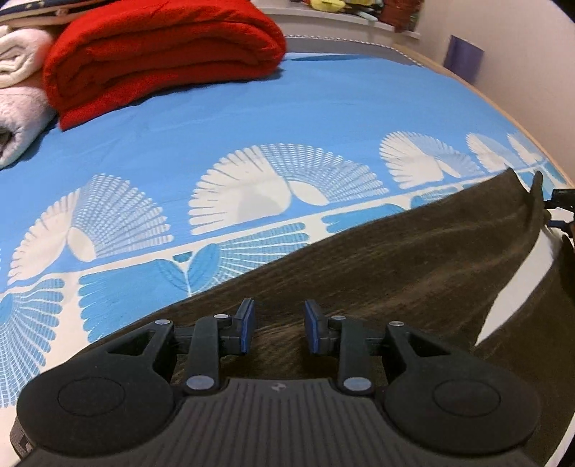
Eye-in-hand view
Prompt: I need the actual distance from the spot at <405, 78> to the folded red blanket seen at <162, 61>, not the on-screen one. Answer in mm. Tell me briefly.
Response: Roughly 763 millimetres in a straight line.

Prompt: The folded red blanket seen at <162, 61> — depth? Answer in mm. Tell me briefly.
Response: Roughly 438 millimetres from the viewpoint.

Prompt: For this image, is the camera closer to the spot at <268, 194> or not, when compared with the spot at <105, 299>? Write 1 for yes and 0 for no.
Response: 0

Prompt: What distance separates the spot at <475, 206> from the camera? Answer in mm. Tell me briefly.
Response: Looks like 359 millimetres.

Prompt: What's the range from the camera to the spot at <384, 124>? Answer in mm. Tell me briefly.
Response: About 495 millimetres from the camera.

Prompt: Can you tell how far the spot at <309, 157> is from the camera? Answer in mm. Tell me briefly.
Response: Looks like 399 millimetres.

